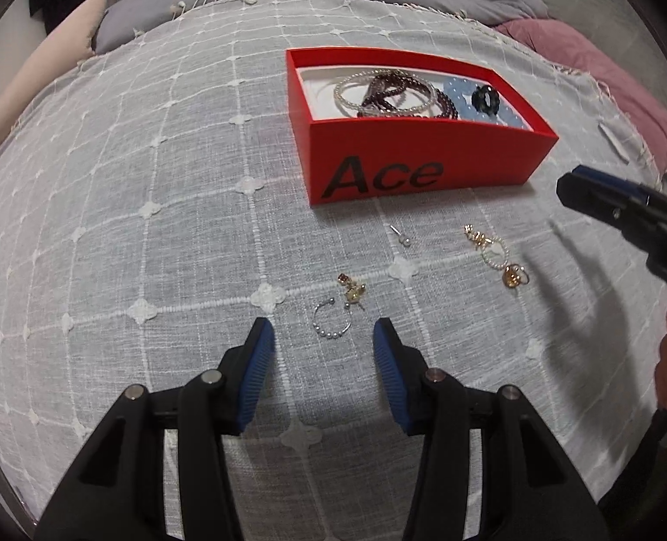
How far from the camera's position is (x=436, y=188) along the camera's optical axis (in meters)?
0.156

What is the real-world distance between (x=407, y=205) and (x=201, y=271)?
0.123m

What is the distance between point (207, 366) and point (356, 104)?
0.156 metres

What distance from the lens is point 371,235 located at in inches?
5.68

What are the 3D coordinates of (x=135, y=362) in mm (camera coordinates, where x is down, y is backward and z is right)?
(50, -107, -103)

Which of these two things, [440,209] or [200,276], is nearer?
[200,276]

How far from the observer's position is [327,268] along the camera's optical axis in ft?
0.446

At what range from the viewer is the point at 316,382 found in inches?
4.49

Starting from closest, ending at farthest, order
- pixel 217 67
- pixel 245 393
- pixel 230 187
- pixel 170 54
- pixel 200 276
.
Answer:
pixel 245 393 < pixel 200 276 < pixel 230 187 < pixel 217 67 < pixel 170 54

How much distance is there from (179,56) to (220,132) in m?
0.244

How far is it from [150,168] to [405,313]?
0.651 ft

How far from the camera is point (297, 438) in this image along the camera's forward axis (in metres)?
0.103

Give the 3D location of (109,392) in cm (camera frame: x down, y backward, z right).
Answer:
(7.1, -9.8, -12.3)

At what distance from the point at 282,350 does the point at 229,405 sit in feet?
0.173

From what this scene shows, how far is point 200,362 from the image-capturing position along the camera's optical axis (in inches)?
4.43

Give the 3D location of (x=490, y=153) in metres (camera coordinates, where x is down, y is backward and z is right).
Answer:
(-0.069, -0.130, 0.096)

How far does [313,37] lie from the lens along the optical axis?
9.84 inches

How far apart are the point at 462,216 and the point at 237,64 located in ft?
0.889

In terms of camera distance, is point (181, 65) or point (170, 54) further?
point (170, 54)

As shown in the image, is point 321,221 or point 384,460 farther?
point 321,221

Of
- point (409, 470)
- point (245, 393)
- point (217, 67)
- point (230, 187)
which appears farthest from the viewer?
point (217, 67)

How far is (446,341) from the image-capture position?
0.408 feet

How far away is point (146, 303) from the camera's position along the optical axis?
120mm
